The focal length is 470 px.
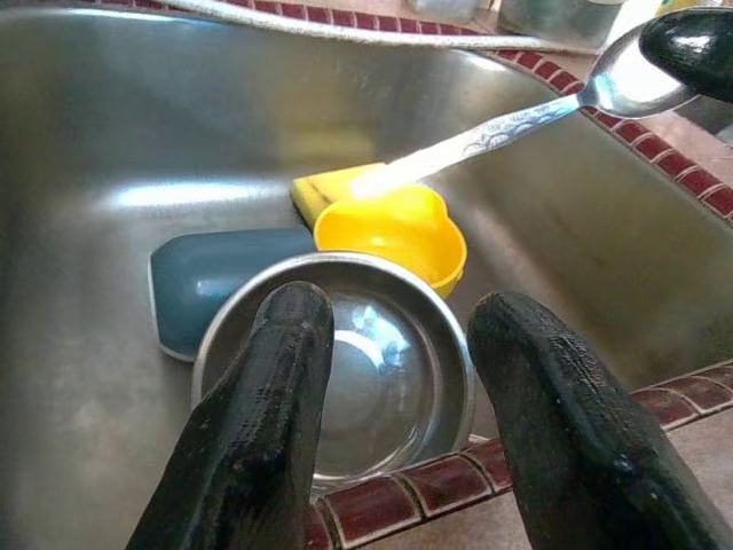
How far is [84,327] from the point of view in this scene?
0.276m

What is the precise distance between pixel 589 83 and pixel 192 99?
26.6 cm

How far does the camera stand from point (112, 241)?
32.9 cm

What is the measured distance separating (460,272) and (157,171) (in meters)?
0.242

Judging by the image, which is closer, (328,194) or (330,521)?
(330,521)

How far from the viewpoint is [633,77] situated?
0.190 meters

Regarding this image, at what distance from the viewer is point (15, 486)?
214 mm

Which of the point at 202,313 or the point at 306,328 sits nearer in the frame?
the point at 306,328

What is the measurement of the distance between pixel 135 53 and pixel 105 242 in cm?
13.0

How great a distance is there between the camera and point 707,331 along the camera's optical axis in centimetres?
27.8

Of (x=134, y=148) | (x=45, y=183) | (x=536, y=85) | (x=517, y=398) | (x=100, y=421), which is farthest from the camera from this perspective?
(x=536, y=85)

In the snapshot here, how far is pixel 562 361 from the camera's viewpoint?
0.238 ft

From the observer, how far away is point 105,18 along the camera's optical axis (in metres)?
0.285

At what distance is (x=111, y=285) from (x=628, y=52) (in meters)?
0.318

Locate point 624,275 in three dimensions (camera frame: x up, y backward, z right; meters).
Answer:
(-0.001, -0.325, 0.181)

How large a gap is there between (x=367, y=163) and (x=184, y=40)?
183mm

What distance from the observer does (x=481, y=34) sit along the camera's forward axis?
0.392m

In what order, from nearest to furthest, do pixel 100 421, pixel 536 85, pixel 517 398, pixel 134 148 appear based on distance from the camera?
pixel 517 398 → pixel 100 421 → pixel 134 148 → pixel 536 85

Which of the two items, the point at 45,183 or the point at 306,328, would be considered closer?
the point at 306,328

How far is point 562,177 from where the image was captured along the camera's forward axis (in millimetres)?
365

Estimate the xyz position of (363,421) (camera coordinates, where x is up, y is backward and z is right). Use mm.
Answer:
(-84, -262, -3)

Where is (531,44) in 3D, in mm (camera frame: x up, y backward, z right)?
(193, -386, 137)

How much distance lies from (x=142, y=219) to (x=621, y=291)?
357 millimetres
